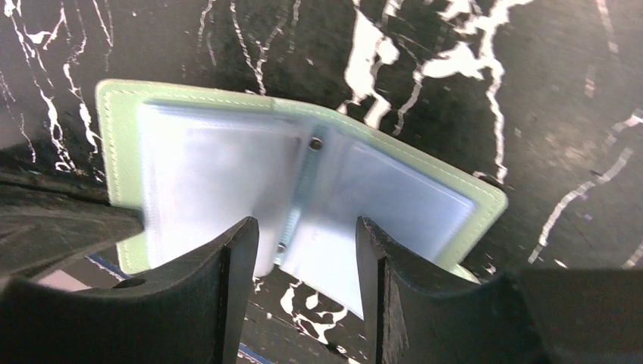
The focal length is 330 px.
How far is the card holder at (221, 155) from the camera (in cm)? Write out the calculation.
Actual size ≈ 14.9 cm
Opposite edges: (107, 167), (479, 237)
Size in pixels = √((479 - 107)² + (237 - 167)²) = 379 px
Distance = focal length × actual size / size in pixels = 330 × 14.9 / 379 = 13.0 cm
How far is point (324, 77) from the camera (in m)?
0.13
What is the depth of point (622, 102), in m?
0.10
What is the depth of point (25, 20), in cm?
18.5
